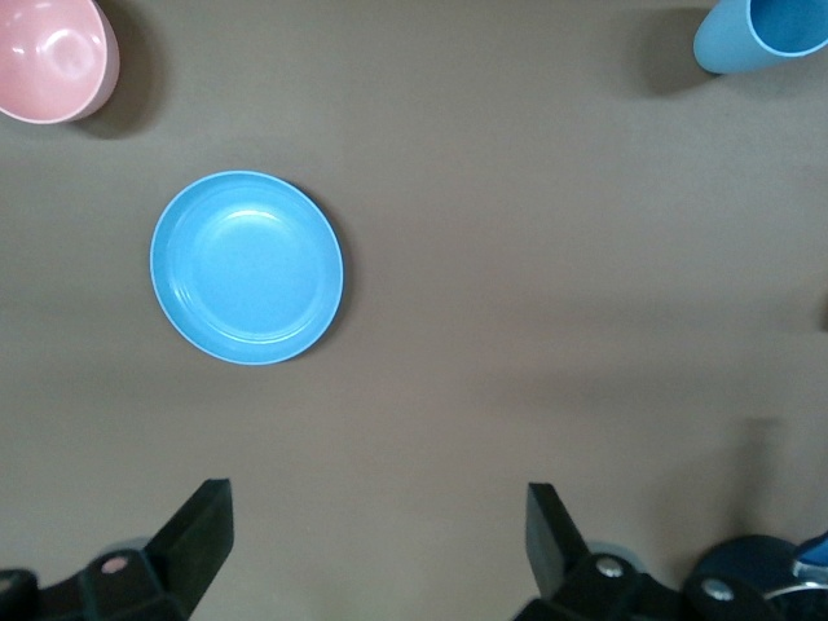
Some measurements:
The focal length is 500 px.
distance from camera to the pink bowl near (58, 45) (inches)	18.8
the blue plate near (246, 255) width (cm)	19.6
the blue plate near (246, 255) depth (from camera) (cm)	51.9
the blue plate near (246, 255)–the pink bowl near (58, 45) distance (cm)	26.1
